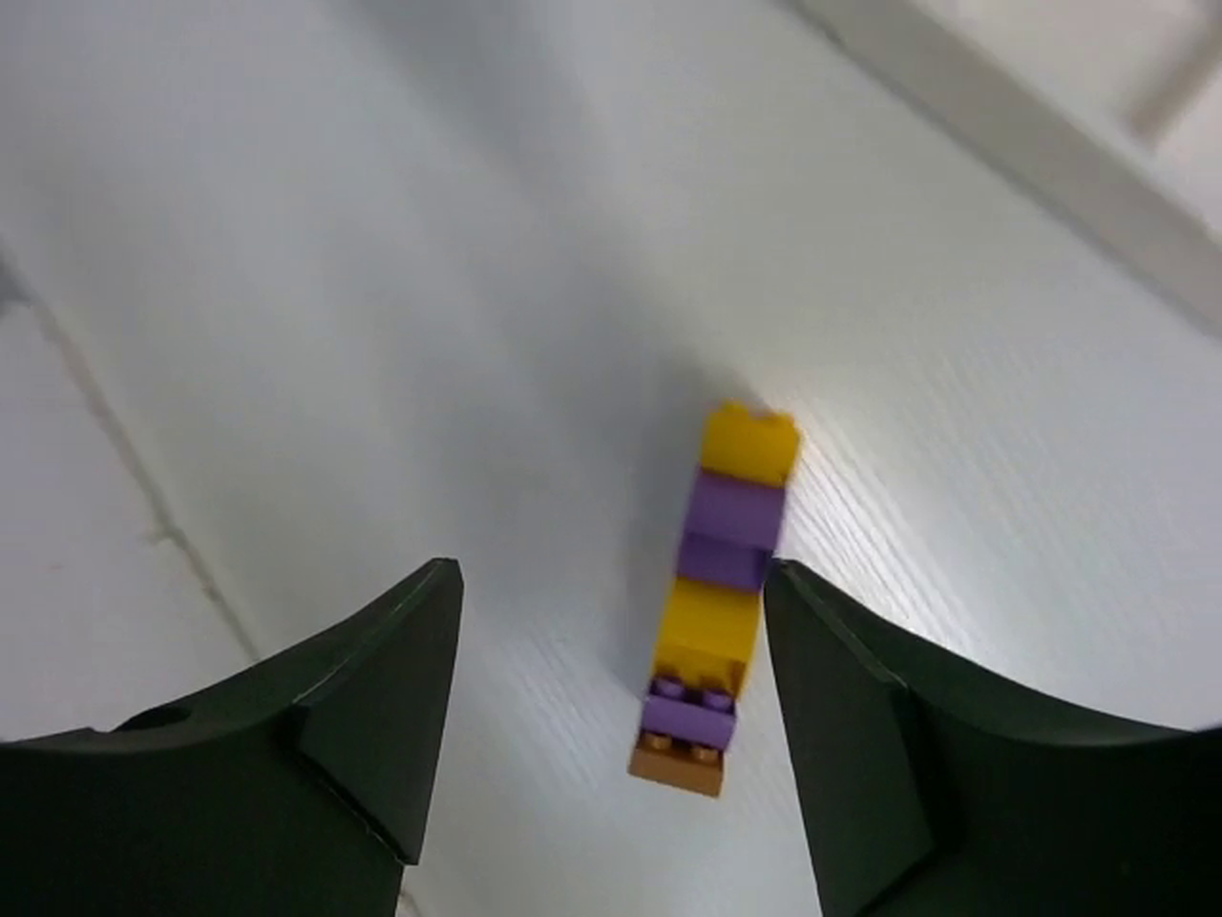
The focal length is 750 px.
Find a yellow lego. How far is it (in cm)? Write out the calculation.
Pixel: (753, 447)
Opposite edges: (705, 432), (795, 454)
Apparent span = √((795 - 705)² + (454 - 432)²) = 93 px
Physical span ≈ 3.0 cm
Depth = focal length × physical span / apparent span = 750 × 3.0 / 93 = 24.2 cm
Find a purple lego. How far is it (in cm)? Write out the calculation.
Pixel: (684, 721)
Opposite edges: (642, 717), (733, 726)
Apparent span = √((733 - 642)² + (726 - 717)²) = 91 px
Physical span ≈ 3.0 cm
Depth = focal length × physical span / apparent span = 750 × 3.0 / 91 = 24.7 cm
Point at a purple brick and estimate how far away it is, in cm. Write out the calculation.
Pixel: (732, 511)
Opposite edges: (690, 501), (781, 521)
Apparent span = √((781 - 690)² + (521 - 501)²) = 93 px
Physical span ≈ 3.0 cm
Depth = focal length × physical span / apparent span = 750 × 3.0 / 93 = 24.2 cm
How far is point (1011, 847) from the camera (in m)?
0.059
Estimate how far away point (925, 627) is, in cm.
29.2
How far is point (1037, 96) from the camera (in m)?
0.229
